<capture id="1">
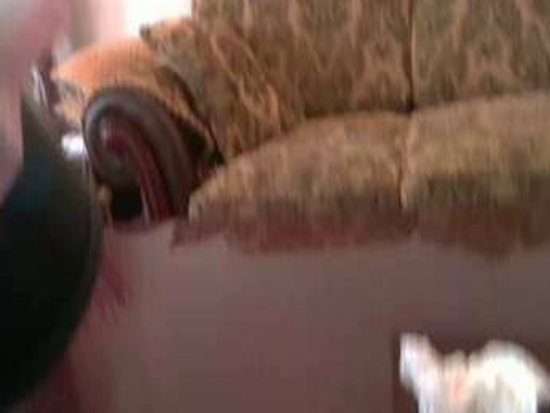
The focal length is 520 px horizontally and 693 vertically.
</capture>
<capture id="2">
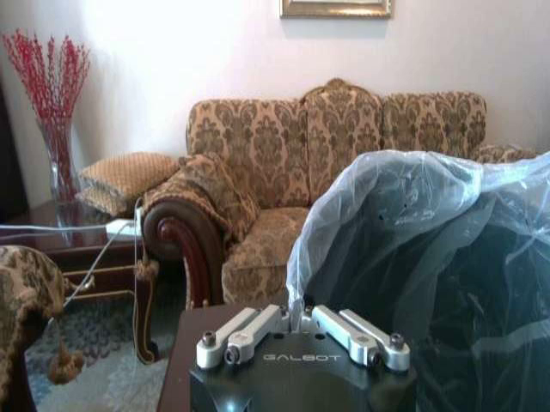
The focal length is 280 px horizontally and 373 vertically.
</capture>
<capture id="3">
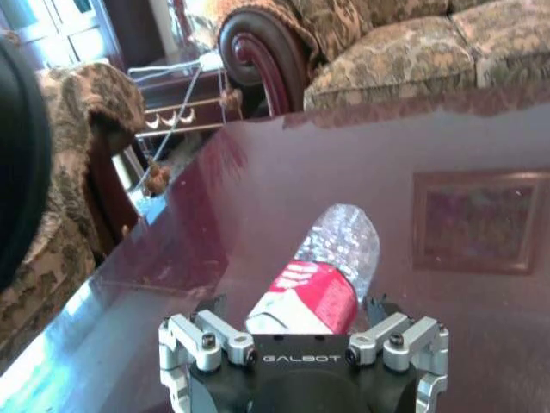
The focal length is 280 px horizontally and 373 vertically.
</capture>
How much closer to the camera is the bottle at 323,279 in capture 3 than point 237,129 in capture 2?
1.56 meters
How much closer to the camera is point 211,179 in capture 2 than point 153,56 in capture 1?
0.21 meters
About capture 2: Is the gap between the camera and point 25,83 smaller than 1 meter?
no
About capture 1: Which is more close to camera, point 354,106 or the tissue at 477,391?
the tissue at 477,391
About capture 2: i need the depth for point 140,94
1.96 meters
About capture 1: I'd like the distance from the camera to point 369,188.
1.27 meters
